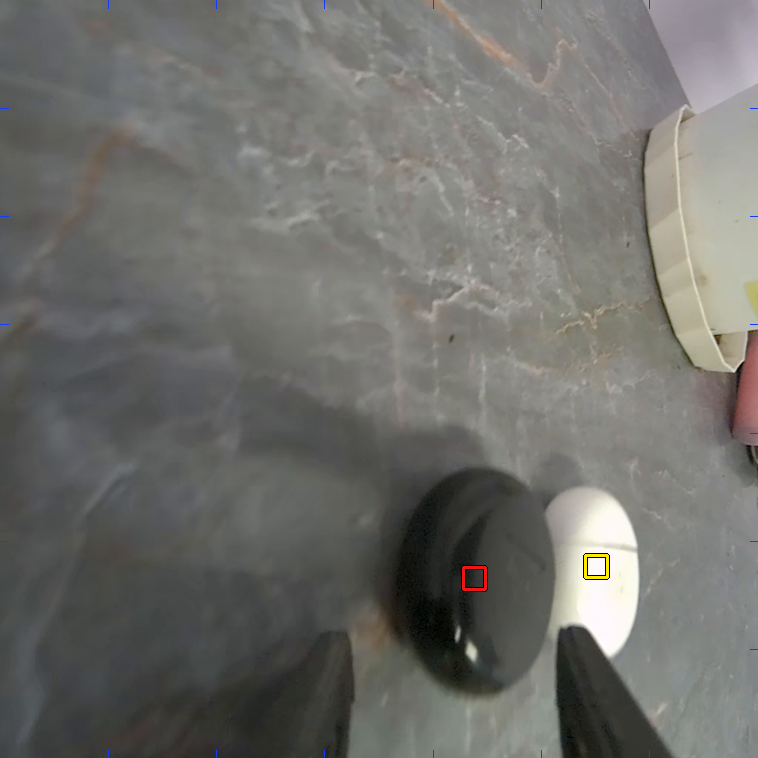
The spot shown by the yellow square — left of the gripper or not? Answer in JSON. {"value": false}
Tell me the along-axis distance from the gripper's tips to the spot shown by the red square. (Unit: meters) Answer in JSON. {"value_m": 0.016}
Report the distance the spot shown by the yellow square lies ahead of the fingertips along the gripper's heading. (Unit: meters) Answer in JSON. {"value_m": 0.047}
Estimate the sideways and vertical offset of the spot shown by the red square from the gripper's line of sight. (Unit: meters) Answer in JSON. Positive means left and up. {"left_m": -0.007, "up_m": 0.003}
